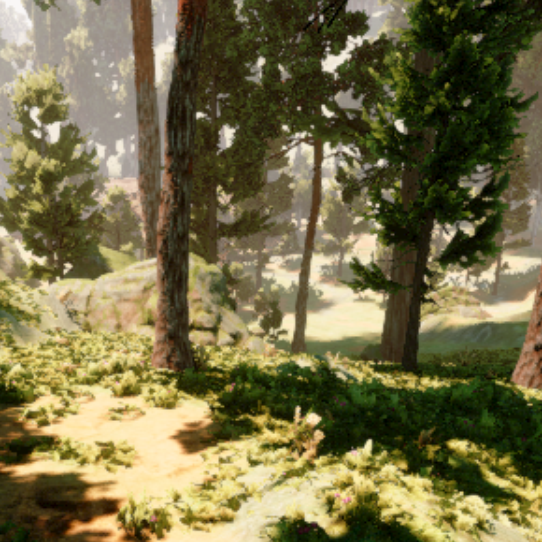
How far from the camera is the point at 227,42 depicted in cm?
4213

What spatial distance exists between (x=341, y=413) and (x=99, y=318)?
16.1 metres

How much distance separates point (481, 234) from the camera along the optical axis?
863 inches

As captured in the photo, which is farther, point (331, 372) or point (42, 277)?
point (42, 277)

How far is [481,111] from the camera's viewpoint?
1955 cm

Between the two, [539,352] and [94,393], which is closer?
[94,393]

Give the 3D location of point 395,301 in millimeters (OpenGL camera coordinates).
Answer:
(6621, -2026, -35949)

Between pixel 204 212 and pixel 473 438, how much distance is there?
37425mm

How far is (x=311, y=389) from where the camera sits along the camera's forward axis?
1299 centimetres

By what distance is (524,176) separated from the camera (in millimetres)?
70600

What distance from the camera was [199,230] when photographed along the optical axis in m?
43.9

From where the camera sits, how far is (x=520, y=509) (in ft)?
24.9

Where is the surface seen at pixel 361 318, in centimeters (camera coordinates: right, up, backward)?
(897, -545, -6614)

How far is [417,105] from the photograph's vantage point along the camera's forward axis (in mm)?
20573

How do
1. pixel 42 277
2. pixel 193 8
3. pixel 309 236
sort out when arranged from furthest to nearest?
pixel 309 236
pixel 42 277
pixel 193 8

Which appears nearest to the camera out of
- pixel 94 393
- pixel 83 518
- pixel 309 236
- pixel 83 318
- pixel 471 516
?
pixel 471 516

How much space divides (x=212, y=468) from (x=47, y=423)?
11.4 ft

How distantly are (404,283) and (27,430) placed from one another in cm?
2853

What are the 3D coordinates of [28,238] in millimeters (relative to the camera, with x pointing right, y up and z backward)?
(-13944, 1937, -33334)

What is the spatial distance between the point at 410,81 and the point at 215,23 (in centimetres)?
2233

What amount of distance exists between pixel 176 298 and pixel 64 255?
20.7 m

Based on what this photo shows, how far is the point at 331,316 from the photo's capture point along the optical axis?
67.5 m

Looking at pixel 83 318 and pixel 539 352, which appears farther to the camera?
pixel 83 318
